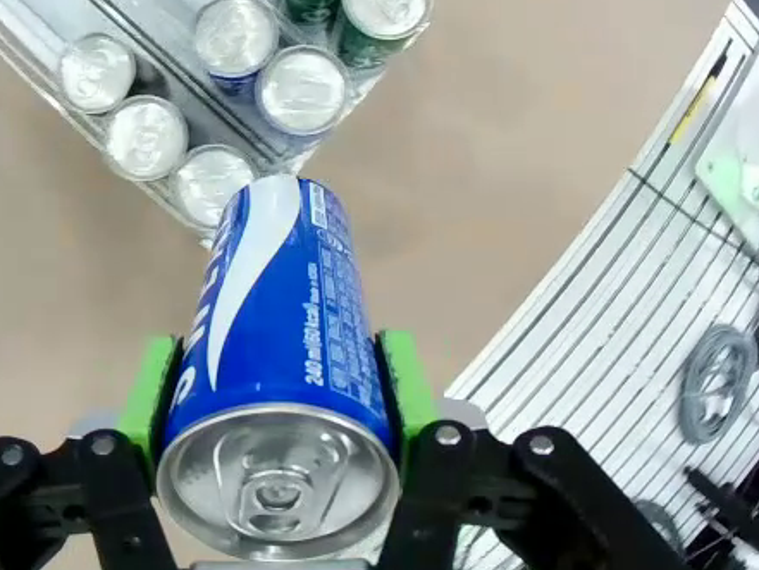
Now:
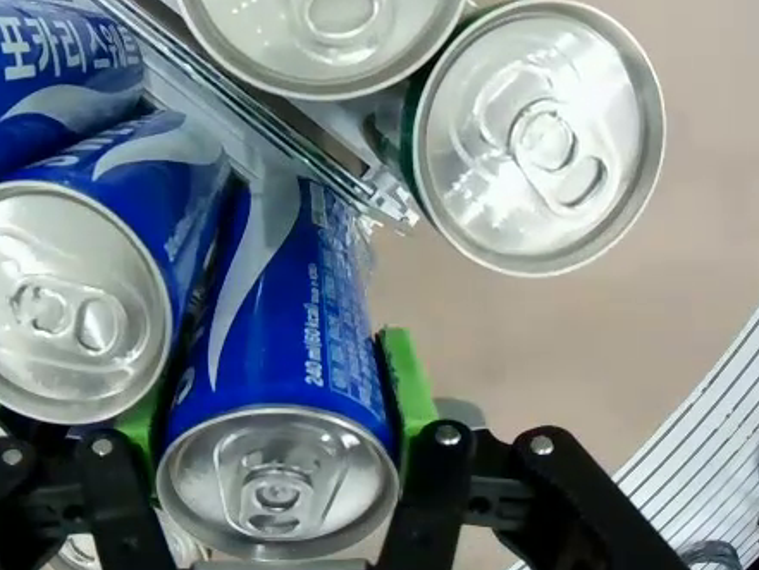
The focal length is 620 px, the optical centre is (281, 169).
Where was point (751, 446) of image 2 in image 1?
[667, 401]
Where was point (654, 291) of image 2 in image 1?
[518, 180]
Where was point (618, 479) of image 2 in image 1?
[545, 406]
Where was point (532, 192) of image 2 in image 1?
[385, 13]
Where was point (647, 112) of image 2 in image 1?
out of view
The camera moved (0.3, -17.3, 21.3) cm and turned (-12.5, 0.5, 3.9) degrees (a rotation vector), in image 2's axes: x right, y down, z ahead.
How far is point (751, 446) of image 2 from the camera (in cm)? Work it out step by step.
Same point in image 1: (667, 401)
Lens distortion: too large to triangulate
Depth by eye: about 45.4 cm
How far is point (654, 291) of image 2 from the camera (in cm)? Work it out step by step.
Same point in image 1: (518, 180)
Lens distortion: too large to triangulate
Depth by eye: about 26.8 cm
